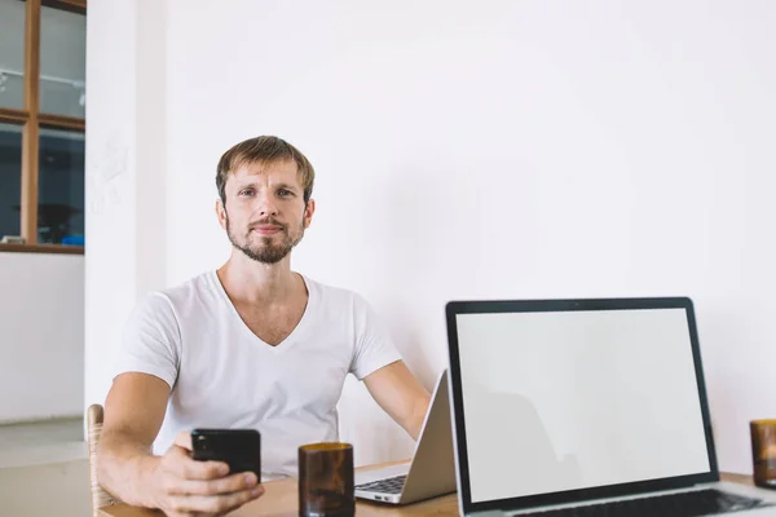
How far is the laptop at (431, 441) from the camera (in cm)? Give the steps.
Endpoints: (444, 369), (444, 495)
Real size ~ 18.2 cm
Size in the image = 495 - 369 = 126 px
Focal length ~ 730 px
Depth = focal length * real size / size in the image = 730 * 18.2 / 126 = 105.4 cm
